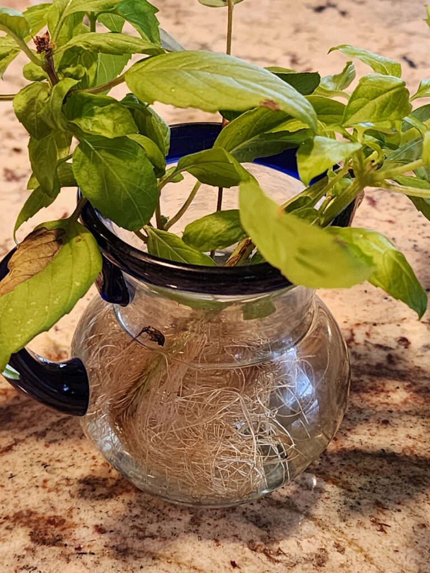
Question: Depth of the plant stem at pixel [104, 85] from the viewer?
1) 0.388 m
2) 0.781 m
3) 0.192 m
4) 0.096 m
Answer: 1) 0.388 m

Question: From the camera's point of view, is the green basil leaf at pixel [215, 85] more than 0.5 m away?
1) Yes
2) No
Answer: 2) No

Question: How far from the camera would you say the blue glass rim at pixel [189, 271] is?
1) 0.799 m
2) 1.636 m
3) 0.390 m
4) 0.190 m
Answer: 3) 0.390 m

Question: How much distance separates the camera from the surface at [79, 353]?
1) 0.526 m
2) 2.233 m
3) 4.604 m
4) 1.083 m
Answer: 1) 0.526 m

